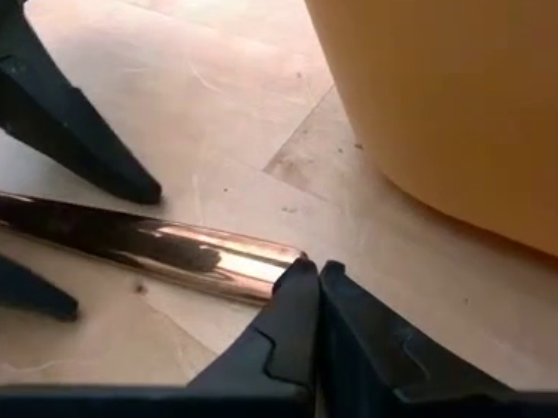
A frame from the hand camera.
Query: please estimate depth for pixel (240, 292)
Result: 0.13m
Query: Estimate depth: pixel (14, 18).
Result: 0.12m
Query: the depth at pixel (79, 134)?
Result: 0.12m
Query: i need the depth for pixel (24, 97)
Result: 0.12m
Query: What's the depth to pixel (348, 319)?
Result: 0.08m
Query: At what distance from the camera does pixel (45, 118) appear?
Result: 0.12m
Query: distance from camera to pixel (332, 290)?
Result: 0.09m
